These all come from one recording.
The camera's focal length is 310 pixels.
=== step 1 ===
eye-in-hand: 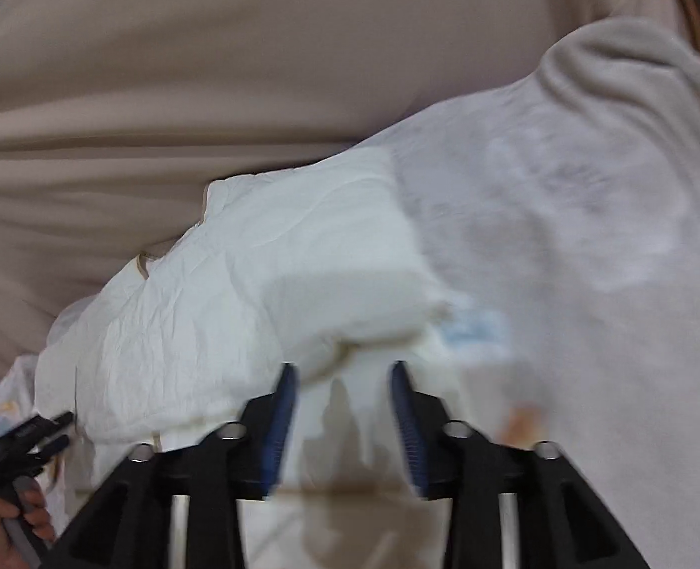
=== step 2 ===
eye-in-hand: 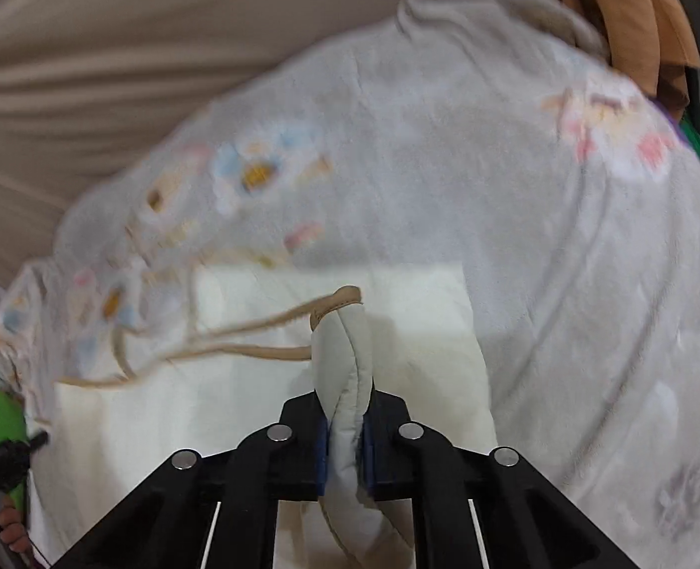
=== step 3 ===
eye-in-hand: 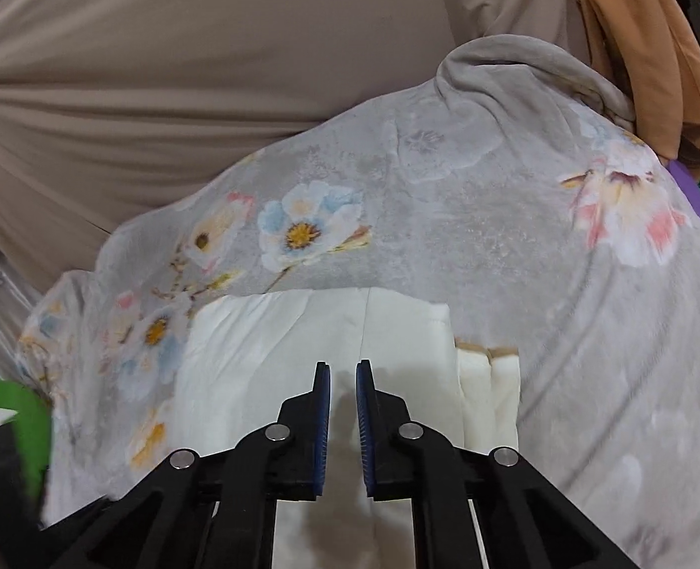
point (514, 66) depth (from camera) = 35 cm
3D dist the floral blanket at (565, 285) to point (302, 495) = 29 cm
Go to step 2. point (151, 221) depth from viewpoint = 43 cm
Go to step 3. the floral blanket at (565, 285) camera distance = 25 cm
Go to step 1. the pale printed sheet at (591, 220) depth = 15 cm
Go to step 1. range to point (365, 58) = 27 cm
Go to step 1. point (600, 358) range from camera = 12 cm
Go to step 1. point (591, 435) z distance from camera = 10 cm
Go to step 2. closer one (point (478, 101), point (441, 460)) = point (441, 460)
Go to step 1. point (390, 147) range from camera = 27 cm
